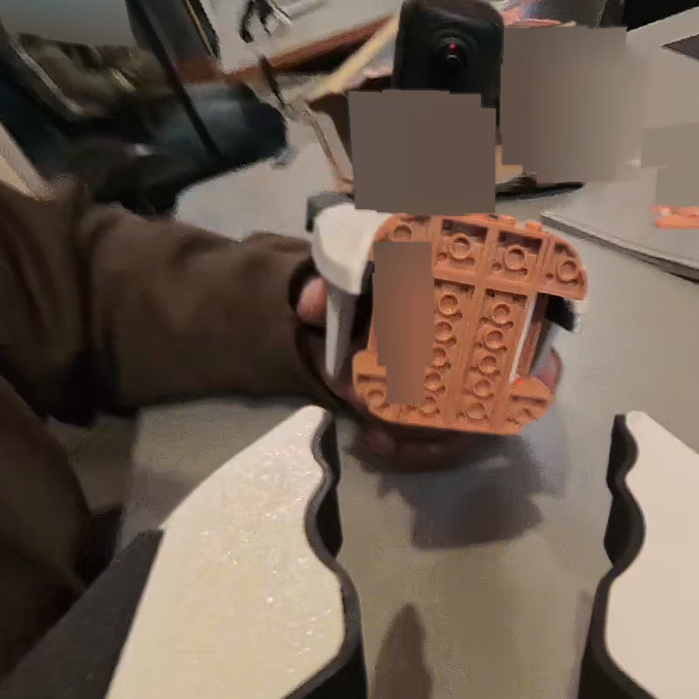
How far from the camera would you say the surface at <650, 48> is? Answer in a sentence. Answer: It's about 0.666 meters away.
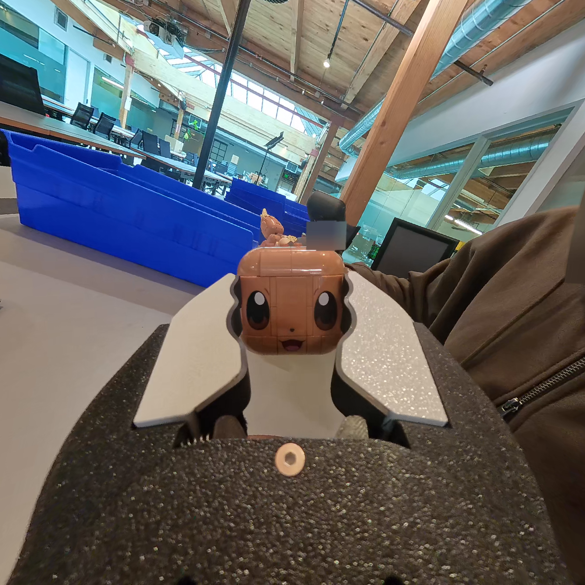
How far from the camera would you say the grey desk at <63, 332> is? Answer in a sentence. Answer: It's about 0.191 meters away.
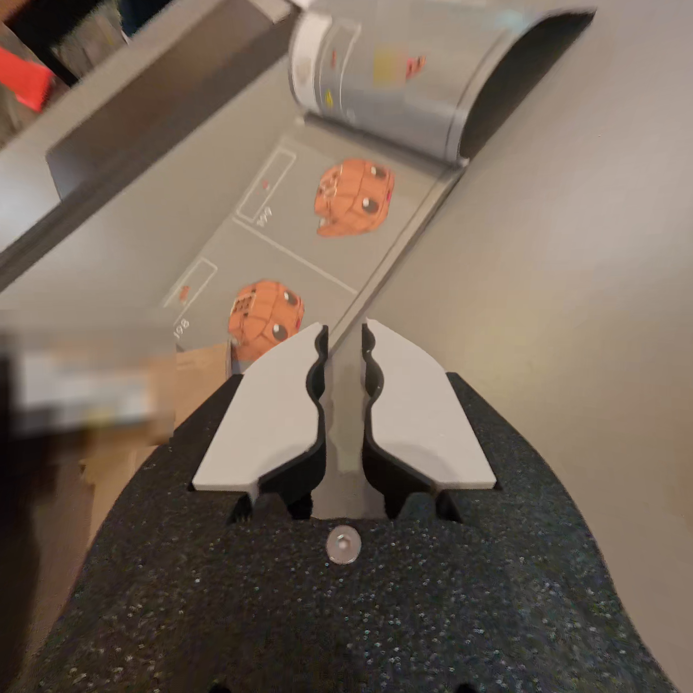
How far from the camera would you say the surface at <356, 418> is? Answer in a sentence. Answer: It's about 0.156 meters away.
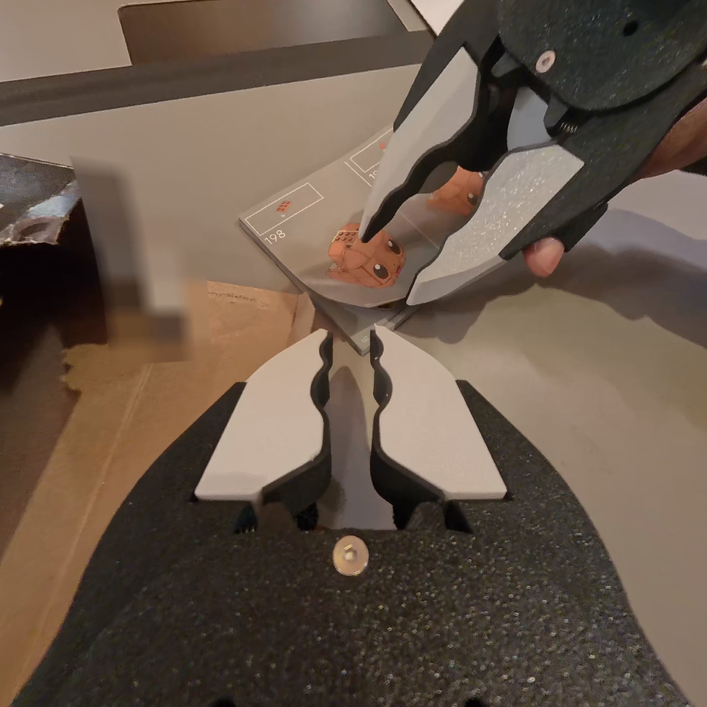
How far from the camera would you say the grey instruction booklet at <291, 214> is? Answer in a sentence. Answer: It's about 0.206 meters away.
